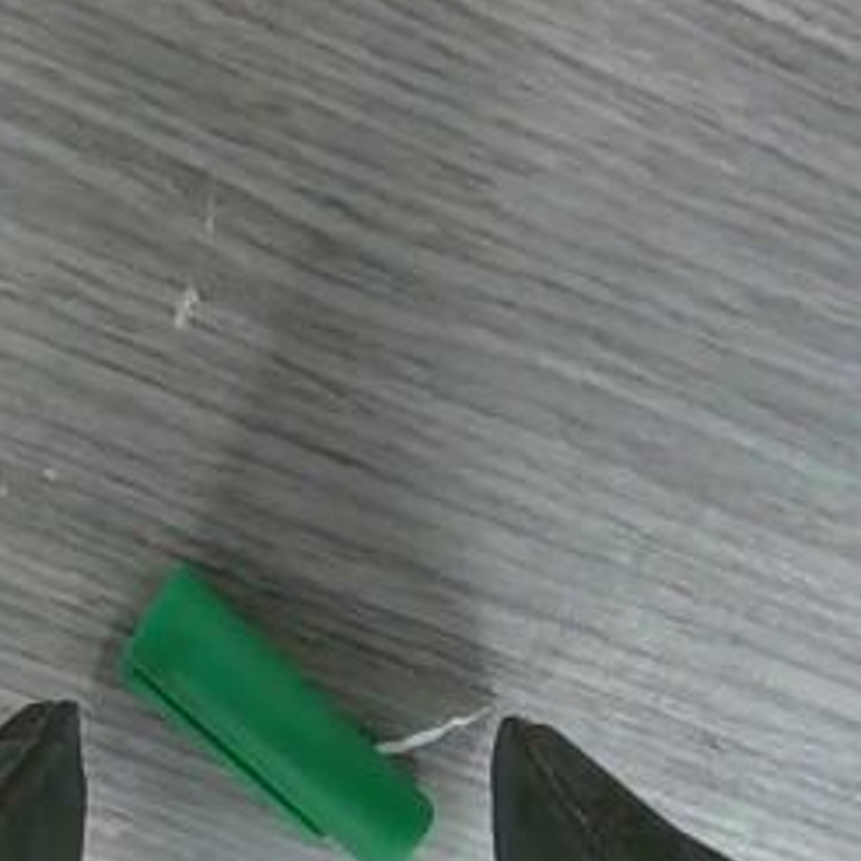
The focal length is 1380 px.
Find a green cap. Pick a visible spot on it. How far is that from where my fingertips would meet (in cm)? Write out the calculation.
Where the fingertips would meet: pixel (281, 743), depth: about 14.9 cm
Green cap: pixel (274, 719), depth: about 15.3 cm
Ahead = object depth - fingertip depth = 15.3 - 14.9 = 0.4 cm
Right of the fingertips: about -0.1 cm
Down from the fingertips: about -0.2 cm
Total distance = sqrt(ahead^2 + right^2 + down^2) = sqrt(0.4^2 + (-0.1)^2 + (-0.2)^2) = 0.5 cm
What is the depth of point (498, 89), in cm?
14.4
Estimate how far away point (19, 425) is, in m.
0.151
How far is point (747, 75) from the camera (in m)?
0.145
